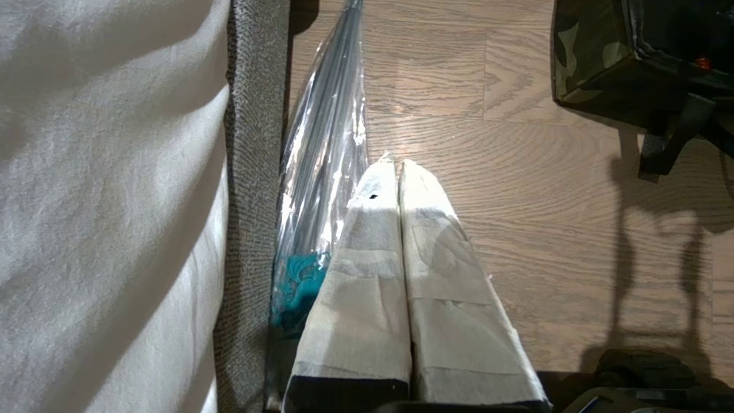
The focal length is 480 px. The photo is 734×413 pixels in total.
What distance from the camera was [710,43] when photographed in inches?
19.86

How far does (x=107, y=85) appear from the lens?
171 mm

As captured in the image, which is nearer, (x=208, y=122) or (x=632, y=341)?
(x=208, y=122)

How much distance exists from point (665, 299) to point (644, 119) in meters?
0.240

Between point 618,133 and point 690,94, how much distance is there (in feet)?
0.456

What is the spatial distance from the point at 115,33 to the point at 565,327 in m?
0.627

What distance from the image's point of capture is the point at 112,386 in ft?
0.575

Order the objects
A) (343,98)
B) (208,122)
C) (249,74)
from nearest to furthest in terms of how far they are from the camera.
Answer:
1. (208,122)
2. (249,74)
3. (343,98)

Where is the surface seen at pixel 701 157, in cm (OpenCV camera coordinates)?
(45.7, -6.7, 66.3)

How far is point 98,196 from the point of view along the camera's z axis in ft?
0.540

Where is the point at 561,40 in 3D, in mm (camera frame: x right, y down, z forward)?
(259, -223, 642)

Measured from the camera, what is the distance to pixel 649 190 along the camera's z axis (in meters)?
0.656

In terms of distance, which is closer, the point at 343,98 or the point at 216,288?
the point at 216,288

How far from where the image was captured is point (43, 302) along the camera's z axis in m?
0.141

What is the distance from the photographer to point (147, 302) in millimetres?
194

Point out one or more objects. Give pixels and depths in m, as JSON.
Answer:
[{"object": "sofa", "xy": [255, 148], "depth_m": 0.375}]

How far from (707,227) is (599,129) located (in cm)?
19.4

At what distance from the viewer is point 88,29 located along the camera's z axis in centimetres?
16.0
